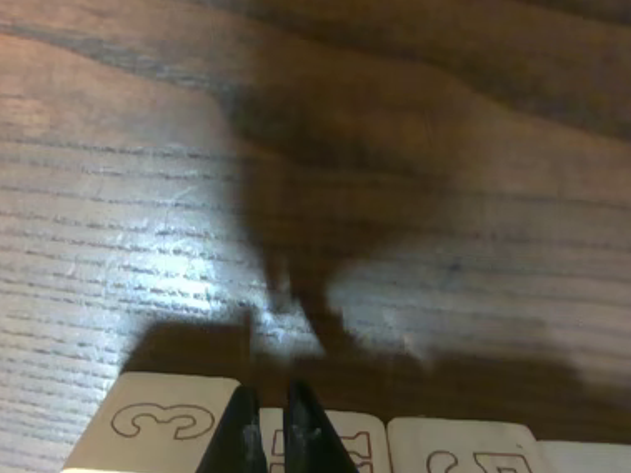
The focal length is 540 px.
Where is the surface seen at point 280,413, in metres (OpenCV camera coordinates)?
(-0.008, 0.038, 0.117)

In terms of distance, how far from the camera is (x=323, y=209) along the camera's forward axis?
106mm

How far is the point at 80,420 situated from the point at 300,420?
0.07 m

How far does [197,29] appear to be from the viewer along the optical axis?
9.5 centimetres

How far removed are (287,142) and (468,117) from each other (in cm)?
3.3

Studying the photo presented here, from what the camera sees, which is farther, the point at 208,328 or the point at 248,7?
the point at 208,328

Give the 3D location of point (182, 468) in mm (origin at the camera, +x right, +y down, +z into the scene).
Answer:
(-24, 42, 96)

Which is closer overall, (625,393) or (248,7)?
(248,7)

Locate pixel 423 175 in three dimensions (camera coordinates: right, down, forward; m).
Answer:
(0.020, -0.011, 0.103)

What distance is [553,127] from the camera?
3.95 inches

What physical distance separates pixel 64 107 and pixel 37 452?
8.6cm

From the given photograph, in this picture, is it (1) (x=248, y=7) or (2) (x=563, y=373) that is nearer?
(1) (x=248, y=7)

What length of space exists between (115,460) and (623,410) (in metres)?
0.10

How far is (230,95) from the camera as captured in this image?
0.325ft

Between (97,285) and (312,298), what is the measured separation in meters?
0.05

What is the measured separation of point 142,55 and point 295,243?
0.05 metres

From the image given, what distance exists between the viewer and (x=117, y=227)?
10.8 cm

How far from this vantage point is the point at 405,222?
10.6 cm

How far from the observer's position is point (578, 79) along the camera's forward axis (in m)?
0.10

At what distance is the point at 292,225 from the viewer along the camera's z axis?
10.7 centimetres

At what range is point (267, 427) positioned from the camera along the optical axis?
11.2cm
